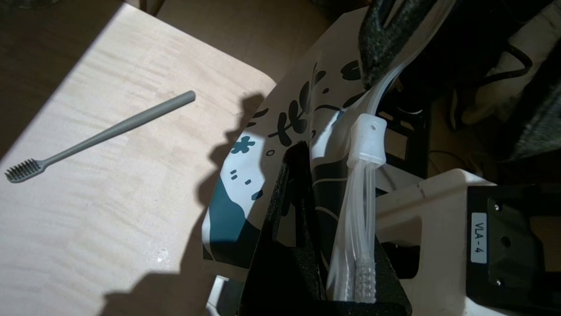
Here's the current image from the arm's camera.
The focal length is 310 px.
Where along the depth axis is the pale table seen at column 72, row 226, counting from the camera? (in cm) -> Roughly 26.1 cm.
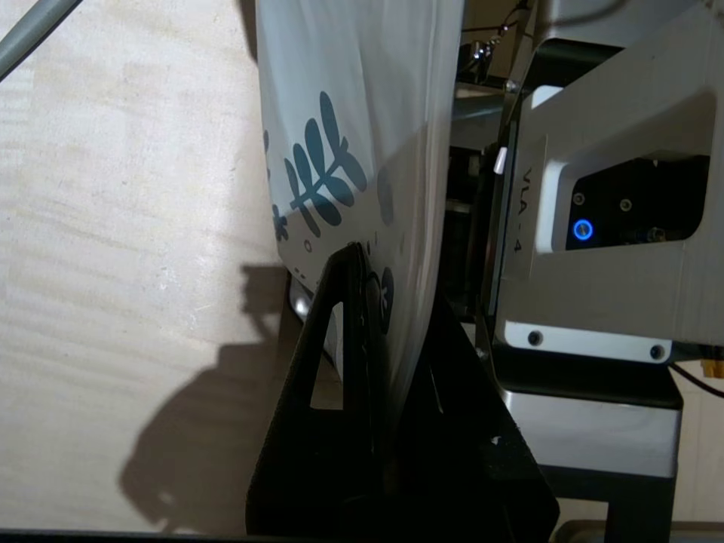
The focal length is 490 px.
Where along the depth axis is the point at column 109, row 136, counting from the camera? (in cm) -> Roughly 23.4 cm.
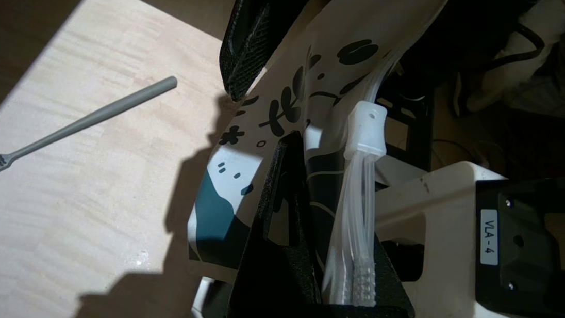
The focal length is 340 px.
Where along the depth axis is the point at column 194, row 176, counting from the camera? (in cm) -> Roughly 31.3 cm.
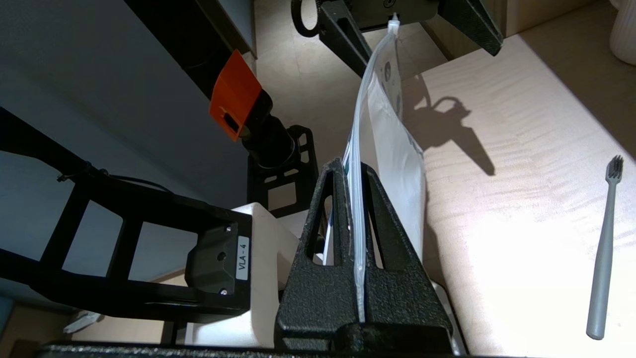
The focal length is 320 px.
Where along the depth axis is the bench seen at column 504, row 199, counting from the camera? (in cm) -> Roughly 35.3 cm.
